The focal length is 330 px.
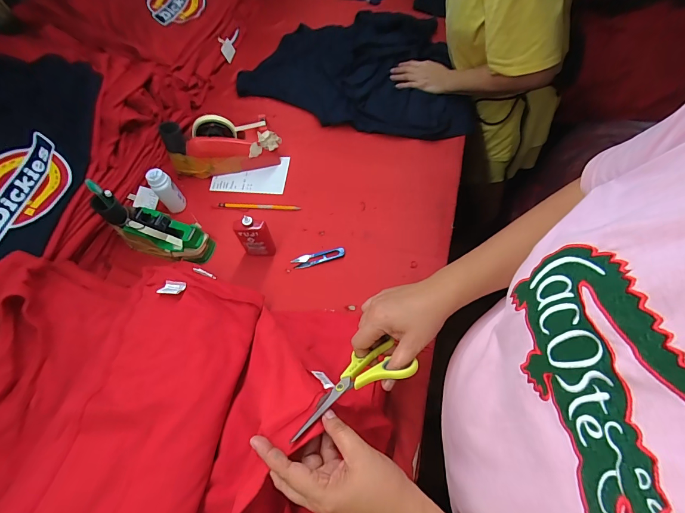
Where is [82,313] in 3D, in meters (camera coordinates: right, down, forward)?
(-0.420, 0.092, 0.538)

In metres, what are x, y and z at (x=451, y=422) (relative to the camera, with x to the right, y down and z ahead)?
(0.132, 0.201, 0.403)

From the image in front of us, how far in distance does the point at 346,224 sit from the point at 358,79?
471 mm

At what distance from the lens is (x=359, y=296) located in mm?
620

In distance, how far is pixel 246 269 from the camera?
643mm

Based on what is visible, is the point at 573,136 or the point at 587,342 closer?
the point at 587,342

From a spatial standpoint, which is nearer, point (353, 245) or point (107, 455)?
point (107, 455)

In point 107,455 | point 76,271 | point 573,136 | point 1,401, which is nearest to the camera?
point 107,455

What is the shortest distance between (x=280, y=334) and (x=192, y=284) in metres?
0.159

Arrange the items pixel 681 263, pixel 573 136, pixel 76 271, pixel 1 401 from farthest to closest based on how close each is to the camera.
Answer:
pixel 573 136 → pixel 76 271 → pixel 1 401 → pixel 681 263

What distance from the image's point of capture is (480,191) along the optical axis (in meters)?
1.326

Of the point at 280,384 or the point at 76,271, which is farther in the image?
the point at 76,271

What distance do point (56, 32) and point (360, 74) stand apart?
2.259 feet

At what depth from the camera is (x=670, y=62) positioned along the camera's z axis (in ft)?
3.857

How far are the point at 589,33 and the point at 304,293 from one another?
3.987 ft

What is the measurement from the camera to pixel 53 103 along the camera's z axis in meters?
0.646

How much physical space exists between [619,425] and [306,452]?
0.941 feet

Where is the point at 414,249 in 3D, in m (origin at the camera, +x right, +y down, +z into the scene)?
(0.144, -0.015, 0.668)

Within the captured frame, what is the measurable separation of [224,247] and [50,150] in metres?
0.362

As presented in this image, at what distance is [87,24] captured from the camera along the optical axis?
0.779m

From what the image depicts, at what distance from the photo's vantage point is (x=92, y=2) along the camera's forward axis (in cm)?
82.7

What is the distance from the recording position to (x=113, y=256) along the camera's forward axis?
660mm

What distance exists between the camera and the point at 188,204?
28.42 inches
